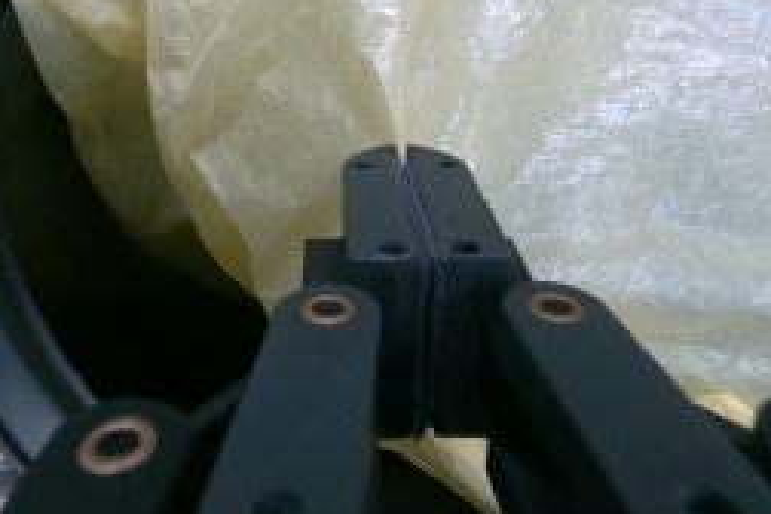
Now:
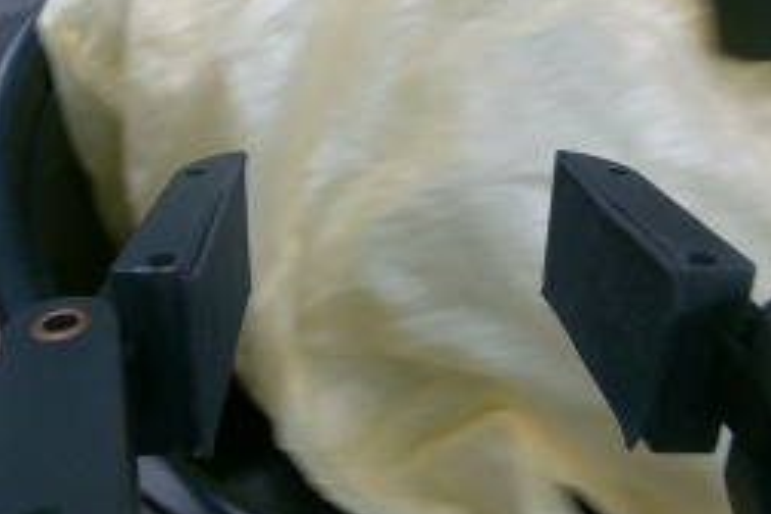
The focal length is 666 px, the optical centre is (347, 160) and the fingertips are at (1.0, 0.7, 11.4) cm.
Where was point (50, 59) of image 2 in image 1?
out of view
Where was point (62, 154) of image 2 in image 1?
[30, 86]
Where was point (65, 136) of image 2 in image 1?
[32, 62]
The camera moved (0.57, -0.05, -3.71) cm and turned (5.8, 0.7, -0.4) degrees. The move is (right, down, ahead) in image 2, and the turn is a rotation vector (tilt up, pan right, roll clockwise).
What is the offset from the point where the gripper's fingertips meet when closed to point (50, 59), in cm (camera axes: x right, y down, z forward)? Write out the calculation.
In image 1: out of view, so can't triangulate
Depth by eye ≈ 18.3 cm
Right of the camera = (x - centre x) × depth / focal length = (50 - 347) × 18.3 / 666 = -8.2 cm
Down from the camera = (y - centre y) × depth / focal length = (59 - 160) × 18.3 / 666 = -2.8 cm
From the fingertips = (right, down, depth) - fingertips = (-8.2, -2.8, 18.3) - (1.0, 0.7, 11.4) = (-9.2, -3.5, 6.9) cm
Between the fingers? no
